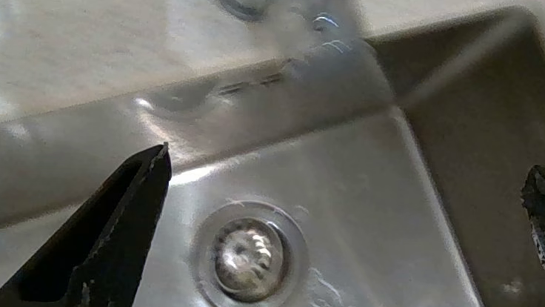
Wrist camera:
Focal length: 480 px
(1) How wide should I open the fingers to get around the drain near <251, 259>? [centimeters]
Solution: Approximately 11.9 centimeters.
